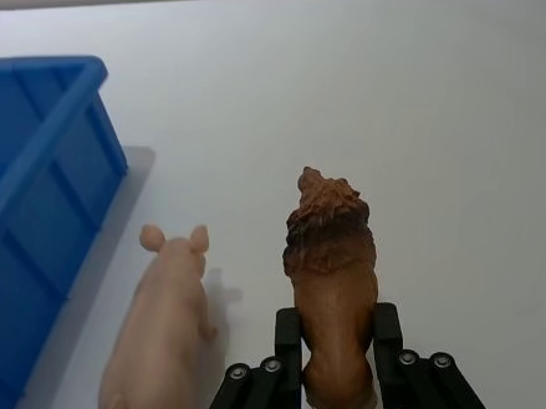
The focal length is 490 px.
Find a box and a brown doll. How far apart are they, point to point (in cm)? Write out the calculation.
Box: pixel (14, 85), depth ≈ 28.2 cm
Brown doll: pixel (327, 259), depth ≈ 16.3 cm
Difference in the image plane ≈ 20.0 cm
Depth difference = 28.2 − 16.3 = 11.9 cm
Distance = √(difference in the image plane² + depth difference²) = √(20.0² + 11.9²) = 23.3 cm
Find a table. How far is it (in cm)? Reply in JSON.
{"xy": [524, 147], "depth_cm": 31.3}
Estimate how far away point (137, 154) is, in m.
0.332
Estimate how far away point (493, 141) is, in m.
0.319
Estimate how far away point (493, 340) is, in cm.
22.1
